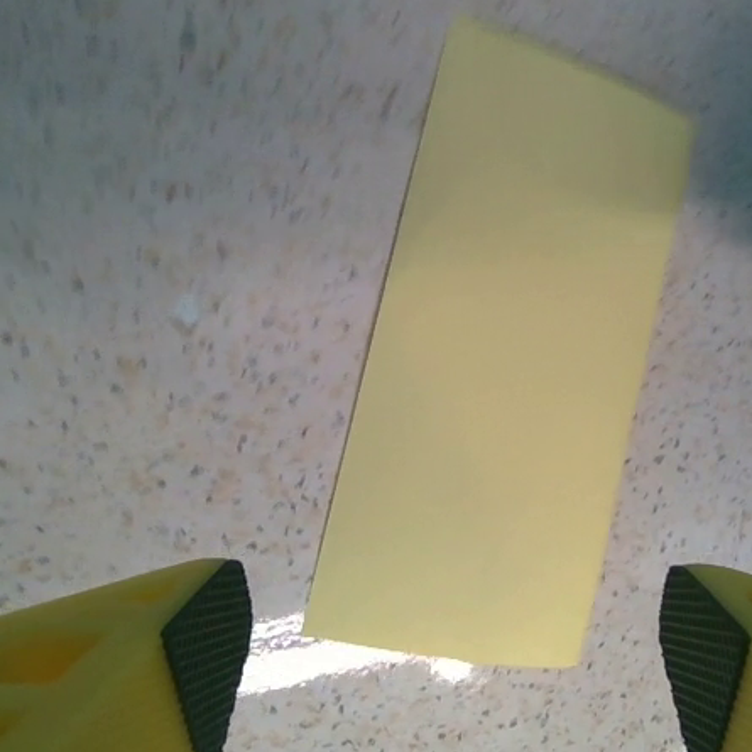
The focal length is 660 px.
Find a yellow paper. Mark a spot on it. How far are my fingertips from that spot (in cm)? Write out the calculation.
Where the fingertips would meet: at (454, 592), depth ≈ 9.3 cm
Yellow paper: at (463, 553), depth ≈ 21.1 cm
Ahead = object depth - fingertip depth = 21.1 - 9.3 = 11.8 cm
Right of the fingertips ≈ 0.4 cm
Down from the fingertips ≈ 3.1 cm
Straight-line distance = sqrt(ahead^2 + right^2 + down^2) = sqrt(11.8^2 + 0.4^2 + 3.1^2) = 12.2 cm
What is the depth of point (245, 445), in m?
0.18
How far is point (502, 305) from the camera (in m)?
0.21
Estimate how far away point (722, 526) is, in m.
0.26
